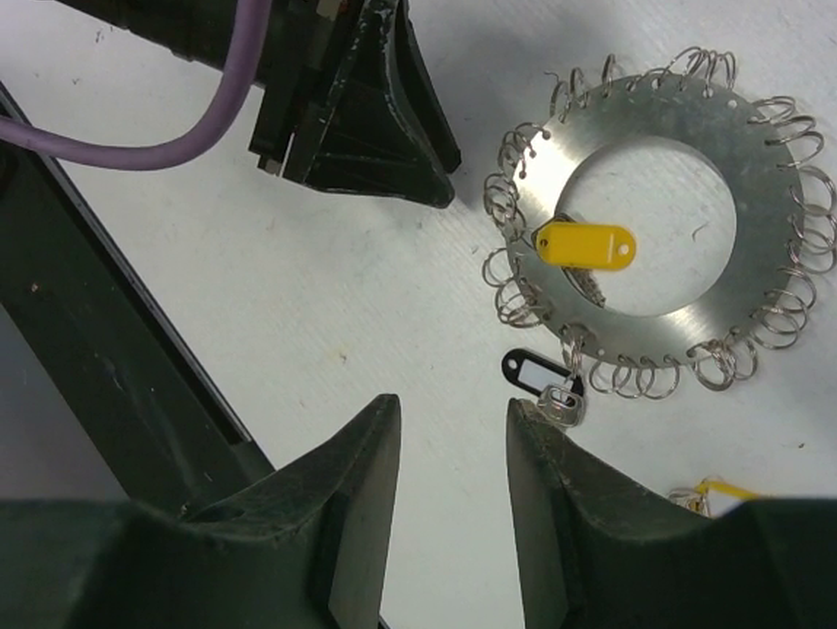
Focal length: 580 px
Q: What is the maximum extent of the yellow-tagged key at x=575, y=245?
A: About 5.0 cm
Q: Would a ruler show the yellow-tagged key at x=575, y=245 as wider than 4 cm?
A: No
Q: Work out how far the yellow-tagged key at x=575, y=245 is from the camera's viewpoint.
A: About 29.1 cm
